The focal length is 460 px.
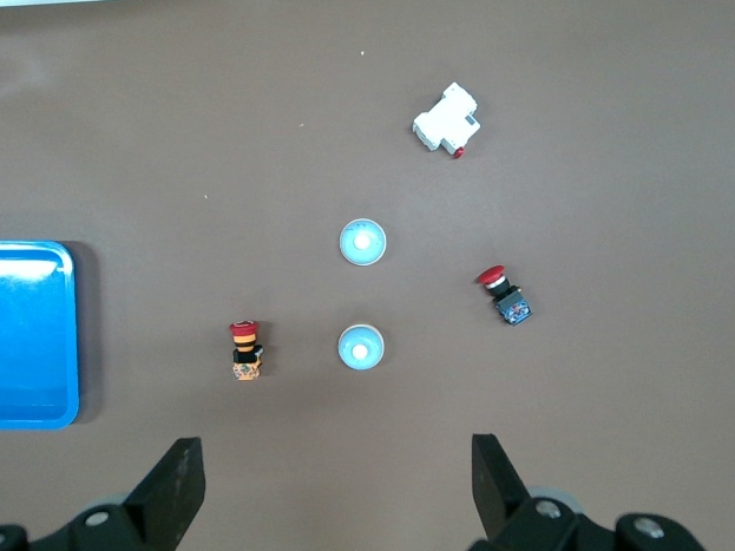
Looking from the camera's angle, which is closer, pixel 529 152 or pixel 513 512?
pixel 513 512

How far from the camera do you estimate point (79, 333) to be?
656 millimetres

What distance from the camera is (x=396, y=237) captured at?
636mm

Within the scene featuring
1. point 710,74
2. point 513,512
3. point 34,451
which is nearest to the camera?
point 513,512

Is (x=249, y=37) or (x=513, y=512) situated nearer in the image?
(x=513, y=512)

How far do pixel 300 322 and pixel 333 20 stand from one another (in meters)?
0.419

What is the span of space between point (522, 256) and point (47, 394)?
0.709 m

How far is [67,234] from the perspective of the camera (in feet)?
2.130

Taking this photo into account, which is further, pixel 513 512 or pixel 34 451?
pixel 34 451

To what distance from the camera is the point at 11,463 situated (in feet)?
2.196

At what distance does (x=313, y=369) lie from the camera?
0.648 m

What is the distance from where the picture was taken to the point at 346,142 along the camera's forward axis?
2.071 ft

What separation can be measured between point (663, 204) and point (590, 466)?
0.380m

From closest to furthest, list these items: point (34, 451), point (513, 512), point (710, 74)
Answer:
point (513, 512) → point (710, 74) → point (34, 451)

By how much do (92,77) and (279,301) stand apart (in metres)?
0.410

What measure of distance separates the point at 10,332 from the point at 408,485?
0.618 m

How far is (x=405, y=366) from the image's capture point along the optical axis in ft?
2.113

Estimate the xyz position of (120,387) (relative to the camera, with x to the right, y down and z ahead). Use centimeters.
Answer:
(-35.8, 16.3, 65.8)

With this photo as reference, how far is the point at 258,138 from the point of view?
2.082ft

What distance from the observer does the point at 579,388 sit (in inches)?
25.11

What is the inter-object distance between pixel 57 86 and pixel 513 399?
30.74 inches

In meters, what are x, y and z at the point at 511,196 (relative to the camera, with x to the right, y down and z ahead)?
(0.198, -0.109, 0.628)

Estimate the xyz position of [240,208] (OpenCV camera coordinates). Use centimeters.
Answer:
(-17.9, -9.4, 64.0)
